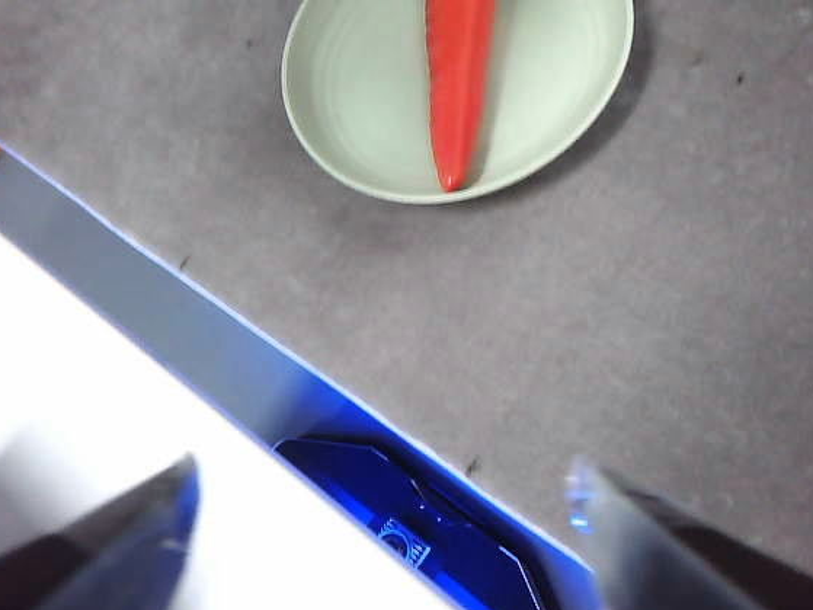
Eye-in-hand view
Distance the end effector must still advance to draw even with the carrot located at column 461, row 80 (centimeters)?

28.0 cm

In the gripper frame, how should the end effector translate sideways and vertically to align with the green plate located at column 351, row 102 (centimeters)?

left 2.3 cm / up 6.7 cm

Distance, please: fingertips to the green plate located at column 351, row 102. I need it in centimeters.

32.5 cm

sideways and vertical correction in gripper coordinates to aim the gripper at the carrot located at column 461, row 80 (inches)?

right 1.6 in / up 3.1 in

